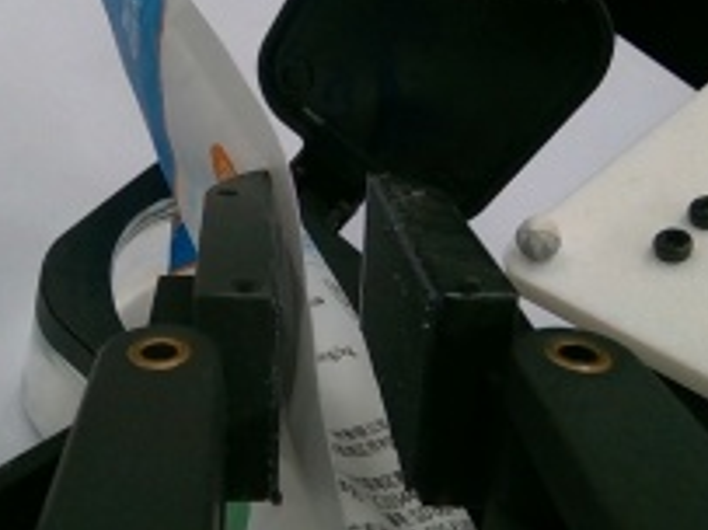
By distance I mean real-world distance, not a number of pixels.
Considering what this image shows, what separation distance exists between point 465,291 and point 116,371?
3.6 centimetres

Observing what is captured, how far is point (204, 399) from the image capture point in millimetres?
67

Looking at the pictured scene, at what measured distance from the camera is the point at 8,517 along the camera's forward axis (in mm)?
64

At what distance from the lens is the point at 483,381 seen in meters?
0.084

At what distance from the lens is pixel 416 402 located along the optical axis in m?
0.086

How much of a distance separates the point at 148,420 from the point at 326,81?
5.92 inches

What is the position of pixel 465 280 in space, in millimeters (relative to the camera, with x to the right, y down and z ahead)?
(11, 2, 83)

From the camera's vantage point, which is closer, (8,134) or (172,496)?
(172,496)

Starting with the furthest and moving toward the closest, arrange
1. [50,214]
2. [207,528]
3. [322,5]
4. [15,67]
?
[15,67]
[50,214]
[322,5]
[207,528]

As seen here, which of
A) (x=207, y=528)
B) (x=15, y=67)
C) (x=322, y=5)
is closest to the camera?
(x=207, y=528)

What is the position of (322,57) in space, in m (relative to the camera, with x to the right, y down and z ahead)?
(-0.009, -0.054, 0.197)

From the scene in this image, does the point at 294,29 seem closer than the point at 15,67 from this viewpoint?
Yes

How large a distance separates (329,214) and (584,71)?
74 millimetres

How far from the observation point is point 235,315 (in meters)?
0.079

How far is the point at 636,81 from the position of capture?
18.73 inches

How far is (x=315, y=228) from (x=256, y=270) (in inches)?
4.80

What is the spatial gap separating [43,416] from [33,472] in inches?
6.38

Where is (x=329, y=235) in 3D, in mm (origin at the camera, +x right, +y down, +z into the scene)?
(-7, -8, 206)

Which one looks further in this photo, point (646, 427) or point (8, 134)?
point (8, 134)

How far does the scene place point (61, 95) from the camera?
11.53 inches

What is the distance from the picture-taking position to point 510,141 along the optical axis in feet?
0.619

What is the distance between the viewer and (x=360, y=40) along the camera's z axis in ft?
0.626
